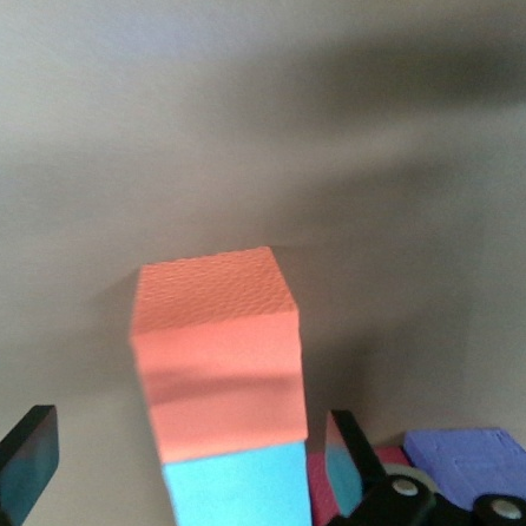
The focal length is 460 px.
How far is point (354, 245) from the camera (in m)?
0.214
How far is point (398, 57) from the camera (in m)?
0.181
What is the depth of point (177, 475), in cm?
17.8
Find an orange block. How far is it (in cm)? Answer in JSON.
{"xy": [216, 319], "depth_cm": 15.3}
